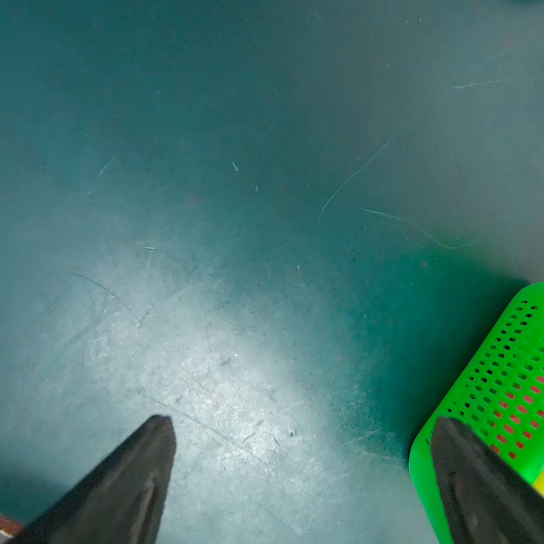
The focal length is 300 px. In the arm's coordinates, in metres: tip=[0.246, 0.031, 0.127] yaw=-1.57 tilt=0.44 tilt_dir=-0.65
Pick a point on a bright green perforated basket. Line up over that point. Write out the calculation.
Bright green perforated basket: pixel (524, 388)
Where the gripper would land: (258, 321)
Error right in the picture ≈ 0.160 m
Error up in the picture ≈ -0.036 m
Picture right, in the arm's axes = (cos(yaw), sin(yaw)) = (cos(-1.57), sin(-1.57)) = (0.001, -1.000)
Picture up, in the arm's axes = (-sin(yaw), cos(yaw)) = (1.000, 0.001)
Move = error right × picture right + error up × picture up = 0.160 × (0.001, -1.000) + (-0.036) × (1.000, 0.001) = (-0.036, -0.160) m
Target = tip + move = (0.246, 0.031) + (-0.036, -0.160) = (0.210, -0.129) m
Distance to move = √((-0.036)² + (-0.160)²) = 0.164 m
Already lined up (within 0.02 m)? 0.164 ≥ 0.02, so no
